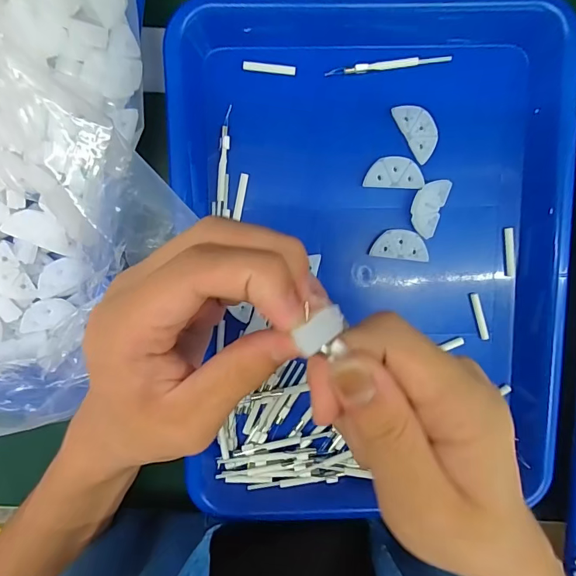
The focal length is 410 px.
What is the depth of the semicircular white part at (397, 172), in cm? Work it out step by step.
Edges: (363, 178), (424, 180)
Physical span ~ 4.0 cm
Span in the image = sqrt((424 - 363)**2 + (180 - 178)**2) = 61 px
Distance from the camera = focal length * physical span / span in the image = 410 * 4.0 / 61 = 26.9 cm
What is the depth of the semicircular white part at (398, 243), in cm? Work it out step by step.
Edges: (369, 250), (428, 256)
Physical span ~ 4.1 cm
Span in the image = sqrt((428 - 369)**2 + (256 - 250)**2) = 59 px
Distance from the camera = focal length * physical span / span in the image = 410 * 4.1 / 59 = 28.5 cm
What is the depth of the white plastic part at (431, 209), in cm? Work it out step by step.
Edges: (447, 179), (424, 239)
Physical span ~ 4.2 cm
Span in the image = sqrt((447 - 424)**2 + (239 - 179)**2) = 64 px
Distance from the camera = focal length * physical span / span in the image = 410 * 4.2 / 64 = 26.9 cm
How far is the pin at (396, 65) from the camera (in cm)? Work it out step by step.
Edges: (324, 73), (452, 57)
Physical span ~ 8.3 cm
Span in the image = sqrt((452 - 324)**2 + (73 - 57)**2) = 129 px
Distance from the camera = focal length * physical span / span in the image = 410 * 8.3 / 129 = 26.4 cm
